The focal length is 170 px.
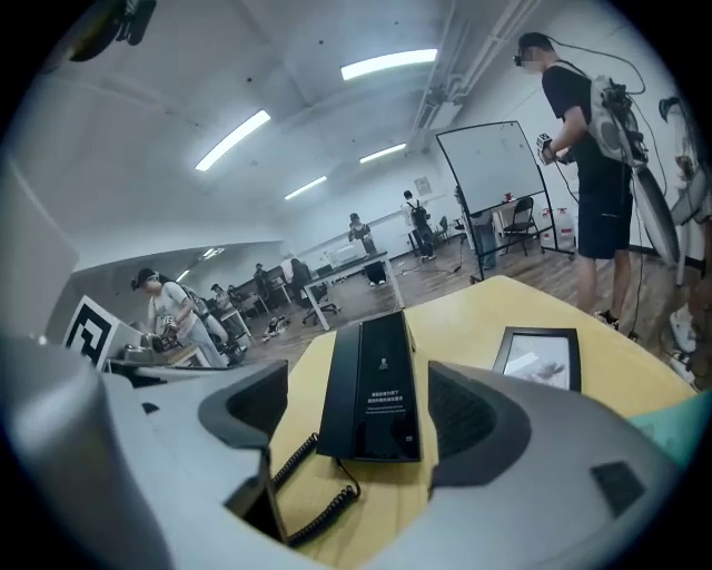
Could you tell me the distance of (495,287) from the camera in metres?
0.346

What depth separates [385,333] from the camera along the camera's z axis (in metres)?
0.230

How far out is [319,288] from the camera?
273.3cm

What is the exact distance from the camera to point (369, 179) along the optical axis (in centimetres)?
438.2

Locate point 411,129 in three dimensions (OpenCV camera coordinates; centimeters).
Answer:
(143.8, -396.8, 334.2)

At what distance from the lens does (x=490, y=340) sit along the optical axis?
0.223 meters

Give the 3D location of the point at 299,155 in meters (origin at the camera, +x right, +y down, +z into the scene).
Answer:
(-1.204, -2.770, 3.040)

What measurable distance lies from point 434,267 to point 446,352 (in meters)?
3.072

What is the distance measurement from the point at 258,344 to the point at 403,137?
6.178 m

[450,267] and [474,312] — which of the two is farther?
[450,267]

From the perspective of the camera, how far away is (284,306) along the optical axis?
4.428 m

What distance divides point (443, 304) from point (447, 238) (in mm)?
4889

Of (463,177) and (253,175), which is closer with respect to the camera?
(463,177)

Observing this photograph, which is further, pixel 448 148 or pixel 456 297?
pixel 448 148

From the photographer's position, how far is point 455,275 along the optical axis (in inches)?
89.57

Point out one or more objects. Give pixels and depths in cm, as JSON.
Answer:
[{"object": "telephone", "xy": [376, 390], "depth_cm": 17.5}]

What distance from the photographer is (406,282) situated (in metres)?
2.912

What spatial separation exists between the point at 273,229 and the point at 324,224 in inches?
60.59
